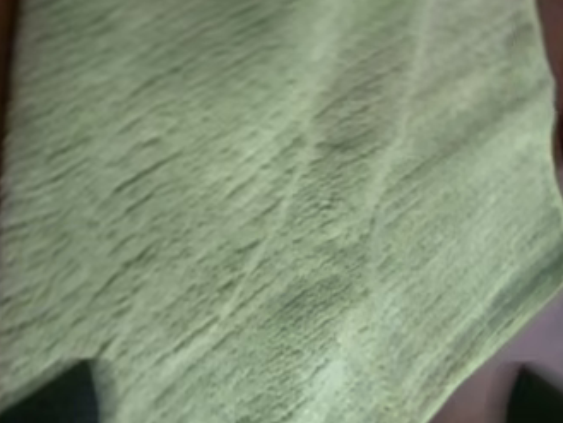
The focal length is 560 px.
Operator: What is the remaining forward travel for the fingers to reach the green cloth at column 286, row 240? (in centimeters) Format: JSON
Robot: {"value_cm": 11.0}
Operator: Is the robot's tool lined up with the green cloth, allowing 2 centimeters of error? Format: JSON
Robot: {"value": false}
